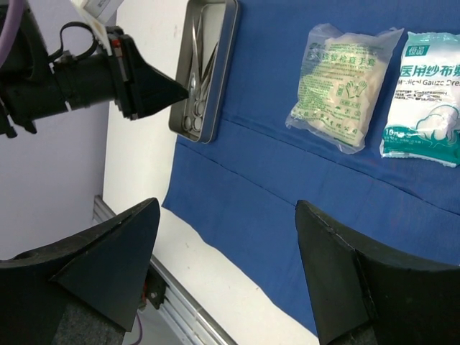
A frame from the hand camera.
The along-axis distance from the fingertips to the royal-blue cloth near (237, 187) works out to 158 mm.
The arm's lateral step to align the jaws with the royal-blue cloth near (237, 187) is 7 mm to the right.
